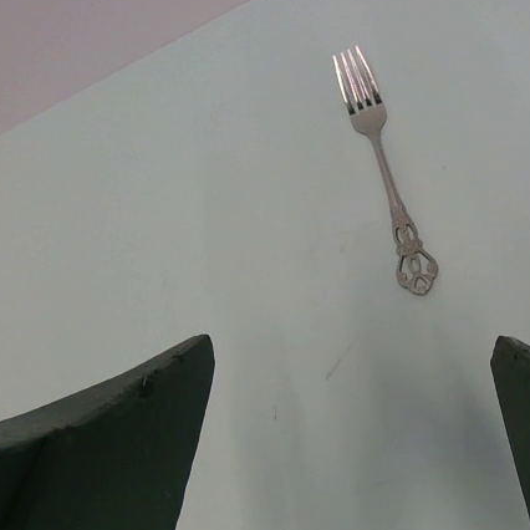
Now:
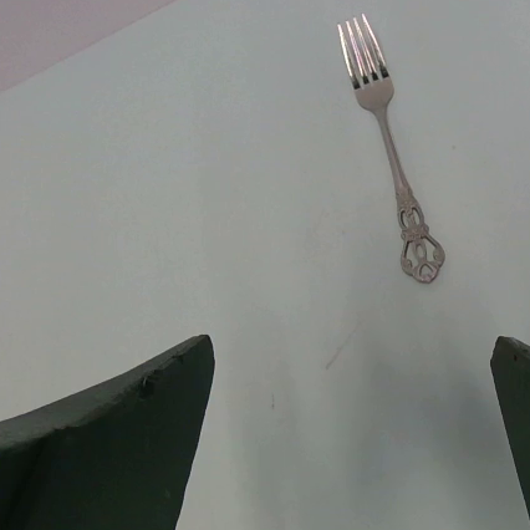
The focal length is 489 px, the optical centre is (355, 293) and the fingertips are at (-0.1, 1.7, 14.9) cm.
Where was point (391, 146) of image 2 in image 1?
[385, 167]
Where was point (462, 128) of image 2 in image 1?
[452, 149]
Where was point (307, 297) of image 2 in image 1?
[308, 311]
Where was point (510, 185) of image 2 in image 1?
[499, 202]
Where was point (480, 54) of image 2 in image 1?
[468, 79]
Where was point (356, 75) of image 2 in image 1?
[351, 101]
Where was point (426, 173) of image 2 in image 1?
[419, 192]
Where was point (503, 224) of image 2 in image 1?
[493, 238]
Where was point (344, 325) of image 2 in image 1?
[343, 337]
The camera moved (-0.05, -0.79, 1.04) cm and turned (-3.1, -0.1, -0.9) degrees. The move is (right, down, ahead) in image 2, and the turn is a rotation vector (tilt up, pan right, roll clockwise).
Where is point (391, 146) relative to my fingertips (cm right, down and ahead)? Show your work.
Same point in image 1: (385, 167)
Lens distortion: small
Corrected for the turn = (385, 167) rotated by (3.1, 0.1, 0.9) degrees = (389, 139)
Disparity in y = 139 - 146 = -7 px, too small to triangulate
Estimated depth ≈ 31.5 cm
Right of the camera = (x - centre x) * depth / focal length = (391 - 355) * 31.5 / 489 = 2.3 cm
Down from the camera = (y - centre y) * depth / focal length = (146 - 293) * 31.5 / 489 = -9.5 cm
Offset = (right, down, depth) - fingertips = (2.3, -9.5, 31.5) - (-0.1, 1.7, 14.9) = (2.4, -11.2, 16.6) cm
Between the fingers? no
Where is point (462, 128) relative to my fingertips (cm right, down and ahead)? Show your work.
Same point in image 1: (452, 149)
Lens distortion: small
Corrected for the turn = (452, 149) rotated by (3.1, 0.1, 0.9) degrees = (457, 121)
Disparity in y = 121 - 128 = -7 px, too small to triangulate
Estimated depth ≈ 30.6 cm
Right of the camera = (x - centre x) * depth / focal length = (462 - 355) * 30.6 / 489 = 6.7 cm
Down from the camera = (y - centre y) * depth / focal length = (128 - 293) * 30.6 / 489 = -10.3 cm
Offset = (right, down, depth) - fingertips = (6.7, -10.3, 30.6) - (-0.1, 1.7, 14.9) = (6.8, -12.0, 15.7) cm
Between the fingers? no
